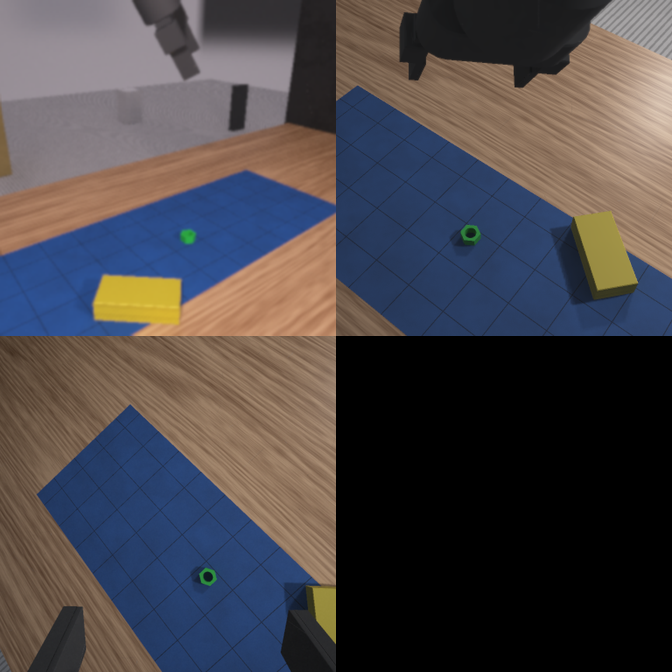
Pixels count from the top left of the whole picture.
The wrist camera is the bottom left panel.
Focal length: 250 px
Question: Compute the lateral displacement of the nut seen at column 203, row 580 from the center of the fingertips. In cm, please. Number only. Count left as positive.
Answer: -4.6

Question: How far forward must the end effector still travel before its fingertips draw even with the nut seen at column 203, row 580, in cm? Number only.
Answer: 20.1

